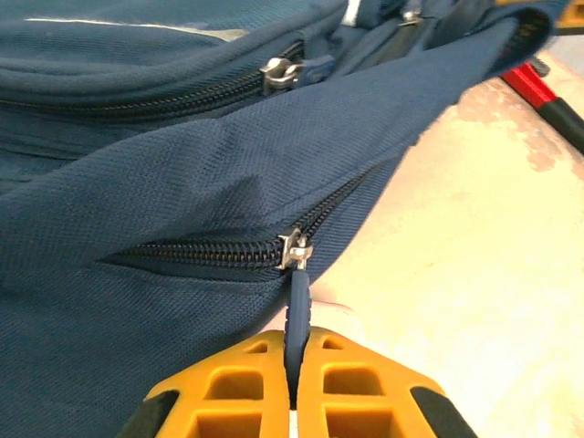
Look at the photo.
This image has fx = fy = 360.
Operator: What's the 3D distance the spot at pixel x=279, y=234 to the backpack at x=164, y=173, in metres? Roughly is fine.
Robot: 0.03
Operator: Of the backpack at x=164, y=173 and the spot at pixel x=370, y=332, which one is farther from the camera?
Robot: spot at pixel x=370, y=332
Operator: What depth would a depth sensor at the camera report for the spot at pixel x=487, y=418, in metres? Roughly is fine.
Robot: 0.21
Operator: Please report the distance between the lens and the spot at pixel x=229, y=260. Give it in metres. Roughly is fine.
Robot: 0.10
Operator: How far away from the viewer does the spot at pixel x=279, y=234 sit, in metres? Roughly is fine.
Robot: 0.10
